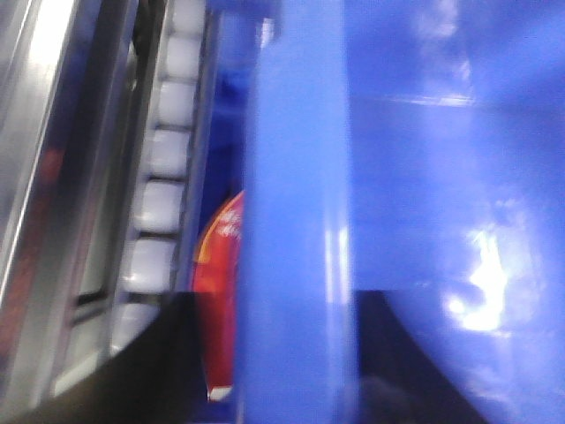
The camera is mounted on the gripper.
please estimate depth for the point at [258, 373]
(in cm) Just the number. 7.3
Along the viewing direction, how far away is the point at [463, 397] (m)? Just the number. 0.069
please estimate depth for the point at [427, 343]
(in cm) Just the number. 24.9
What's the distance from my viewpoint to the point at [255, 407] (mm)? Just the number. 71
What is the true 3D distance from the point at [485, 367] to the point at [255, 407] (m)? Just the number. 0.222
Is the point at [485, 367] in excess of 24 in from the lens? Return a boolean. false
